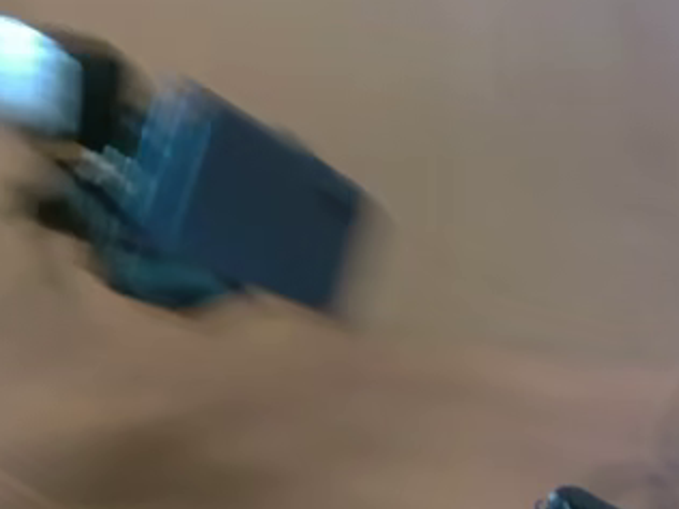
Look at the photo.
(1) Does the spot at pixel column 136, row 136 lie farther from the camera than the spot at pixel column 527, row 7?
Solution: no
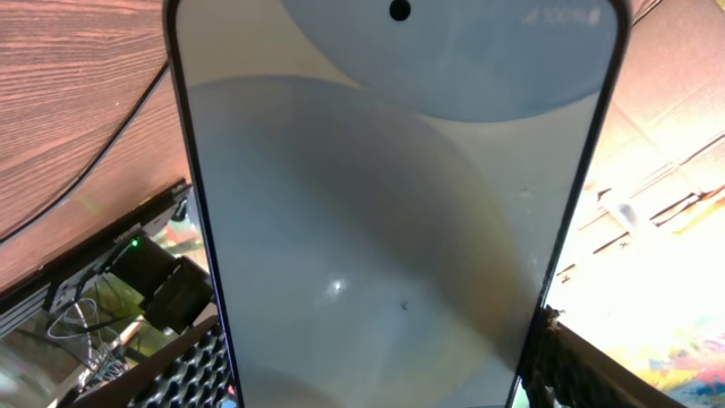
(2) Does the spot at pixel column 102, row 196 lie farther from the camera than the spot at pixel column 582, row 358?
Solution: yes
